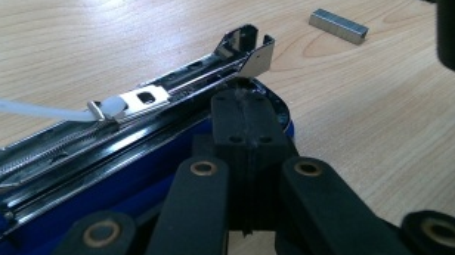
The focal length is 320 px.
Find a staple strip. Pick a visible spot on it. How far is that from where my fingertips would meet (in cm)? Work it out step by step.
Where the fingertips would meet: pixel (231, 121), depth ≈ 11.4 cm
Staple strip: pixel (337, 25), depth ≈ 20.6 cm
Forward = object depth - fingertip depth = 20.6 - 11.4 = 9.2 cm
Right of the fingertips ≈ 7.6 cm
Down from the fingertips ≈ -5.6 cm
Straight-line distance = √(forward² + right² + down²) = √(9.2² + 7.6² + (-5.6)²) = 13.2 cm
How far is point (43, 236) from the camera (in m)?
0.07
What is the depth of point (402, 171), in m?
0.13
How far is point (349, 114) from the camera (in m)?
0.15
